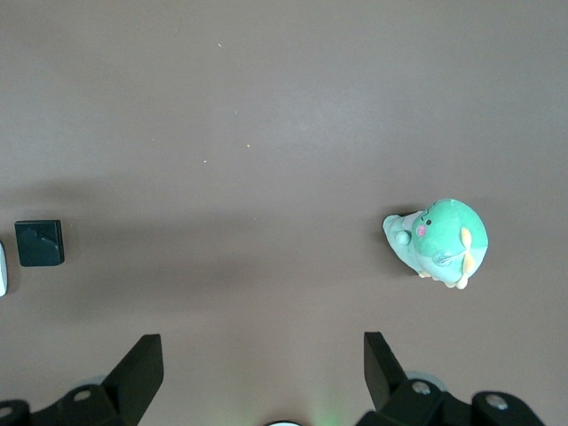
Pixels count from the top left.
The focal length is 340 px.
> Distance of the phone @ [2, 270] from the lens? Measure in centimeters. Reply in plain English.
That's 62.1 cm.
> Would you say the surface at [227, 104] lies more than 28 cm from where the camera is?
Yes
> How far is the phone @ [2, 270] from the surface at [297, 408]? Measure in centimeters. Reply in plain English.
I'd say 62.3 cm.
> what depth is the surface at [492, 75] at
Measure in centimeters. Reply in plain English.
61.7 cm.
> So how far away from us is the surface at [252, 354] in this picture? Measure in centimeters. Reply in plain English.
Roughly 67.9 cm from the viewpoint.
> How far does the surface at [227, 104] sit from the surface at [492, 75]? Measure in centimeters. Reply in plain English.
They're about 48.0 cm apart.
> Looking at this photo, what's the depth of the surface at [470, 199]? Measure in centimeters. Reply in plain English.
Roughly 65.0 cm.
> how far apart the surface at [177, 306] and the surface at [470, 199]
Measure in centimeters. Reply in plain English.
Roughly 59.7 cm in a straight line.
